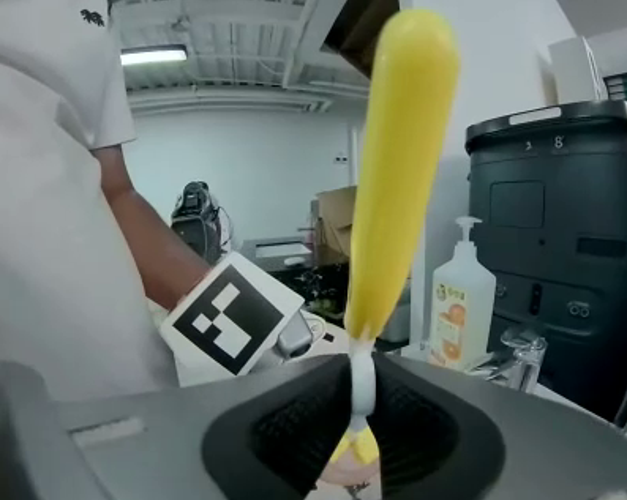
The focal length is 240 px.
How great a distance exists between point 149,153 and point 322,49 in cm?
285.7

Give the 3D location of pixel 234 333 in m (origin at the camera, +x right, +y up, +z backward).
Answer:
(-0.051, -0.053, -0.149)

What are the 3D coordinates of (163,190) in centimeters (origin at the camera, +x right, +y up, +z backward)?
(-224.2, 85.4, -332.6)

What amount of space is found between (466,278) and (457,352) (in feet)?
0.43

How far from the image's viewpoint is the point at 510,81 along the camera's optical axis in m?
0.83

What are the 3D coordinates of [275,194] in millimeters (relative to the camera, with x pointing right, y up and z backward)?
(-572, 812, -3531)

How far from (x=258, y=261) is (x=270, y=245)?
558 mm

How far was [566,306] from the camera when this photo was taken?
14.74 inches

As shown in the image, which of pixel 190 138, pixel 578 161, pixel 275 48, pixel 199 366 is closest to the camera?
pixel 199 366

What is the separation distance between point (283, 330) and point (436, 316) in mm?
325

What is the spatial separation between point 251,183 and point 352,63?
211.2cm

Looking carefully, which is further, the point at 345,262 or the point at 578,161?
the point at 345,262

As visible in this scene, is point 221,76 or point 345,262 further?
point 221,76

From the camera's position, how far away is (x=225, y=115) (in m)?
3.27

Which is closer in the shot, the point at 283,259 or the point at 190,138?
the point at 283,259

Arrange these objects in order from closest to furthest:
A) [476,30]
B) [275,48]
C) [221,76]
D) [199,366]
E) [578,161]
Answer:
1. [199,366]
2. [578,161]
3. [476,30]
4. [275,48]
5. [221,76]

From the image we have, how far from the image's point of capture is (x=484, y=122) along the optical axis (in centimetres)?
49.3

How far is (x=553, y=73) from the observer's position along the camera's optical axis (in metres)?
0.92

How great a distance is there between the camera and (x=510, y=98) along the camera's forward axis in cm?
84.6

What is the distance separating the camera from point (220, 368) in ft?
0.46

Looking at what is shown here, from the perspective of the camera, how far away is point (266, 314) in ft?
0.52

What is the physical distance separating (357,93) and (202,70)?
2.09 metres

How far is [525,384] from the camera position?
0.23 metres
